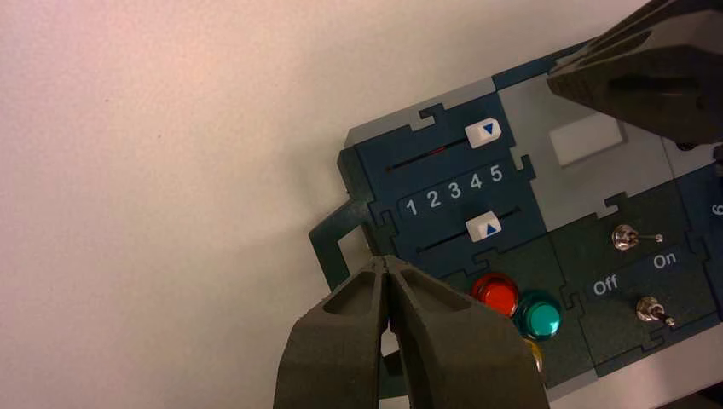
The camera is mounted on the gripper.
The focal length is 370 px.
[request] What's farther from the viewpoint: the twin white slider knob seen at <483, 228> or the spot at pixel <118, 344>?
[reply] the spot at pixel <118, 344>
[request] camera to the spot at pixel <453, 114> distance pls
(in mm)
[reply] roughly 236 millimeters
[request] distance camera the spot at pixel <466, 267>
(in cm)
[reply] roughly 23.9 centimeters
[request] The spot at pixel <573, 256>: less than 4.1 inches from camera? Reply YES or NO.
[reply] NO
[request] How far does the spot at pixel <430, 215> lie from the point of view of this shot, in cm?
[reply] roughly 23.6 centimeters
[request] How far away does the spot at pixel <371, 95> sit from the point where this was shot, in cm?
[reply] roughly 31.7 centimeters
